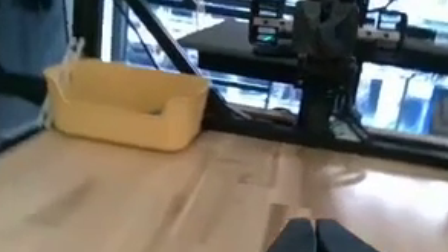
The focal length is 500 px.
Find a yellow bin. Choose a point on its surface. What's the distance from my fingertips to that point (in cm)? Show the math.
Where the fingertips would meet: pixel (319, 238), depth ~ 10.9 cm
Yellow bin: pixel (150, 122), depth ~ 62.8 cm
Ahead = object depth - fingertip depth = 62.8 - 10.9 = 51.9 cm
Right of the fingertips ~ -16.2 cm
Down from the fingertips ~ -5.8 cm
Straight-line distance = sqrt(ahead**2 + right**2 + down**2) = sqrt(51.9**2 + (-16.2)**2 + (-5.8)**2) = 54.7 cm
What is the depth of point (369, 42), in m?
0.591
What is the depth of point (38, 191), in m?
0.499
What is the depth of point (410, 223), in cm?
56.0
